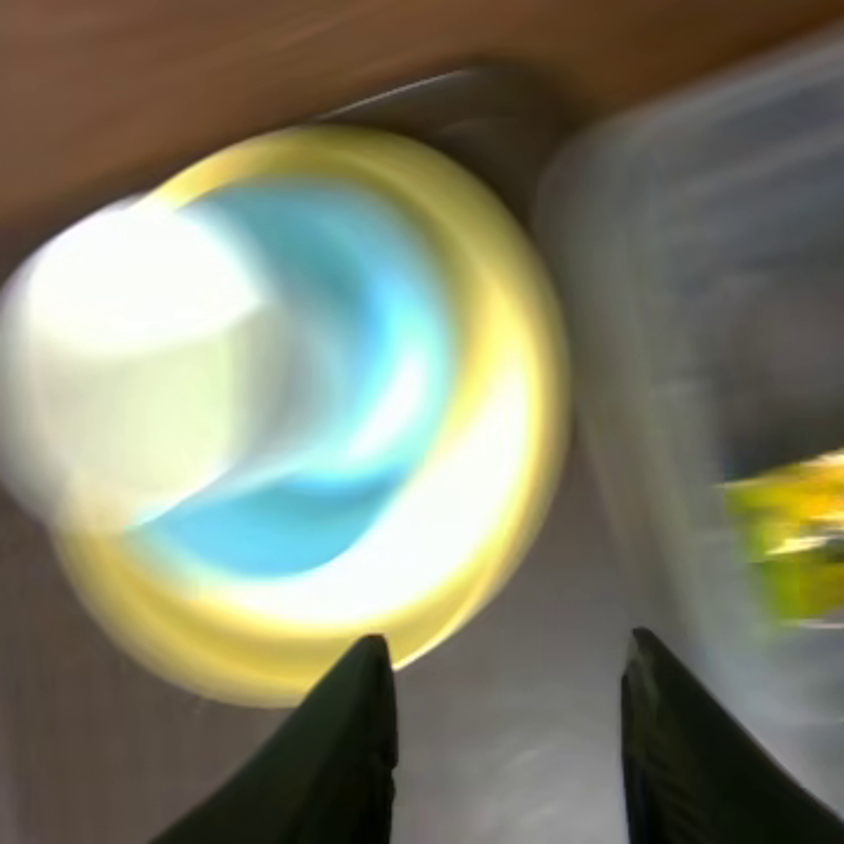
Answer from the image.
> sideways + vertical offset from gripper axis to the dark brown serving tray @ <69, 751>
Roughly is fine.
left: 16 cm, down: 17 cm
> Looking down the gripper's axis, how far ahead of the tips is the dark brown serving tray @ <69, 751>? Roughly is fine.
about 14 cm
